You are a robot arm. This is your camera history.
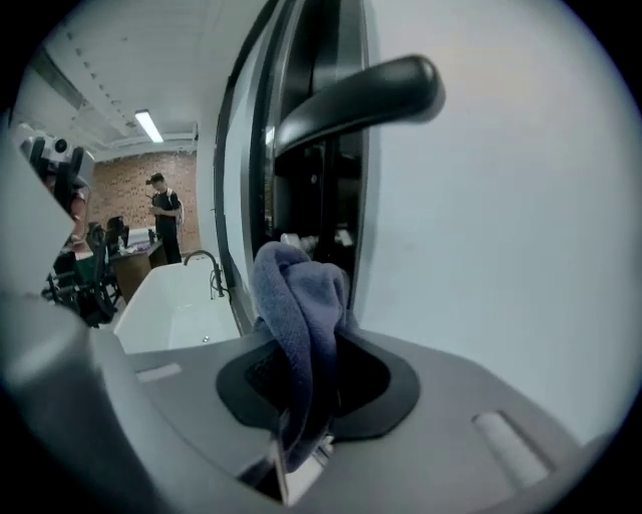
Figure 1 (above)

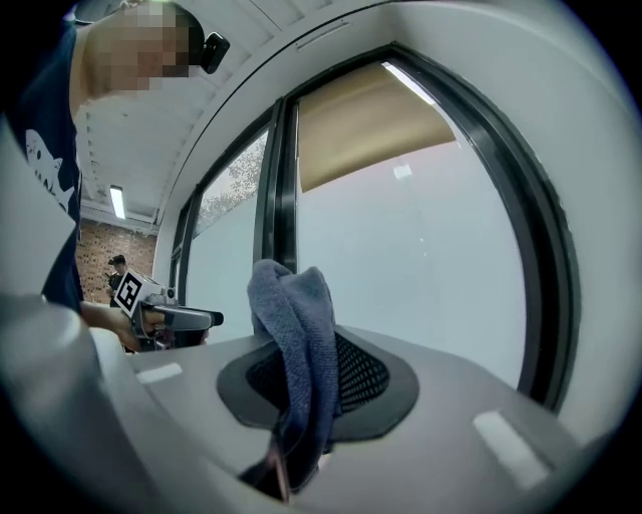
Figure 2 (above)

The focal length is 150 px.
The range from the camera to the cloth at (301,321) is 0.084 m.
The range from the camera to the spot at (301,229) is 0.552 m.
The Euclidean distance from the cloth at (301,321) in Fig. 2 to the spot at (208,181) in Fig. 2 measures 2.181 m.
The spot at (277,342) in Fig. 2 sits 0.078 m from the camera.
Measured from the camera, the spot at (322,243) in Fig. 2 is 0.499 m away.
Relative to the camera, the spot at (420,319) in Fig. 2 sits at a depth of 0.319 m.
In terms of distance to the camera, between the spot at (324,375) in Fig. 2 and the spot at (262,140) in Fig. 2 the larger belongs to the spot at (262,140) in Fig. 2.
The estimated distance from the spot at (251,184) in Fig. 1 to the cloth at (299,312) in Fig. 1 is 0.166 m.
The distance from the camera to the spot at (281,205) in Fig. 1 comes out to 0.154 m.
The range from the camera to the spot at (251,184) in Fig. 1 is 0.170 m.
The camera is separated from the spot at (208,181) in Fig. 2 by 1.500 m.
